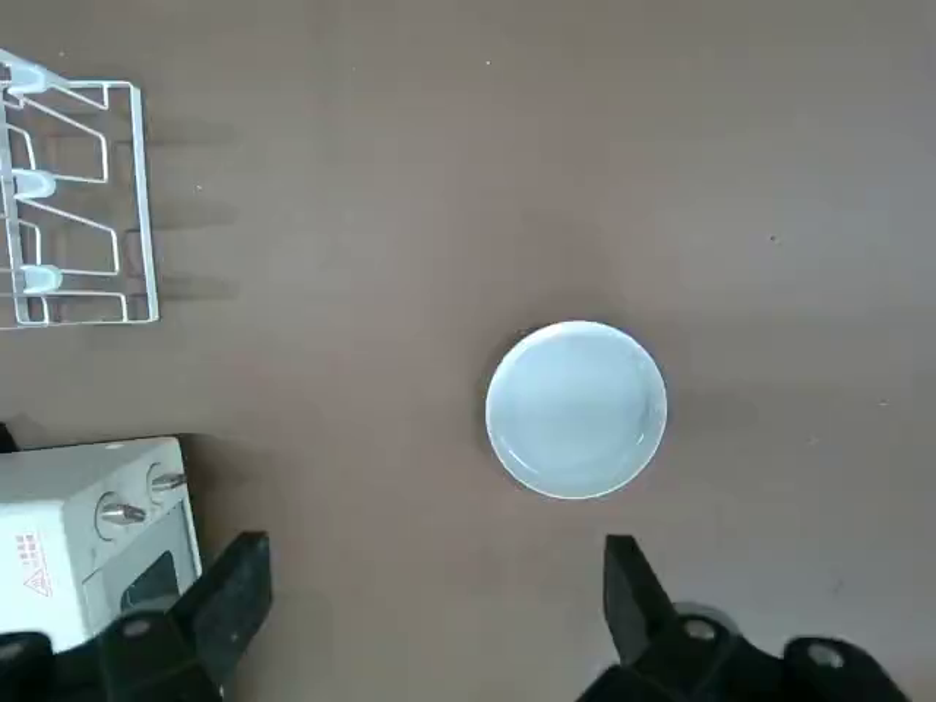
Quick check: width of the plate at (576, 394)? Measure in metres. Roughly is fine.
Roughly 0.18m
